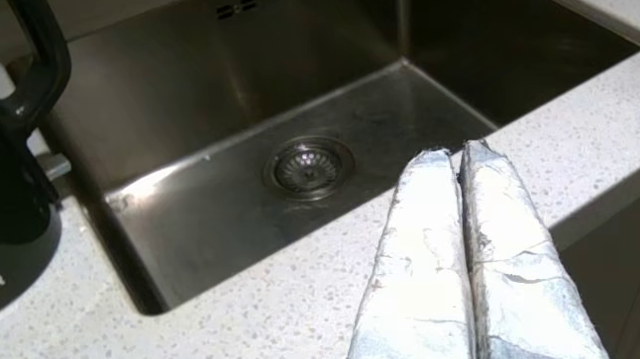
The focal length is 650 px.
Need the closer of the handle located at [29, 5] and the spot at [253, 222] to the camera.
handle located at [29, 5]

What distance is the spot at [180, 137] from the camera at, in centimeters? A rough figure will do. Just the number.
81

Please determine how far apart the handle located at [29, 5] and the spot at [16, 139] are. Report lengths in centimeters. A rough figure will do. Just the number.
8

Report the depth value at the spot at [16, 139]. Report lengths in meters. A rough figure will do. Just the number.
0.43

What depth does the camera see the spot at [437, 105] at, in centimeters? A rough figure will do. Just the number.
86

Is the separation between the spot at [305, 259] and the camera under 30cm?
No.

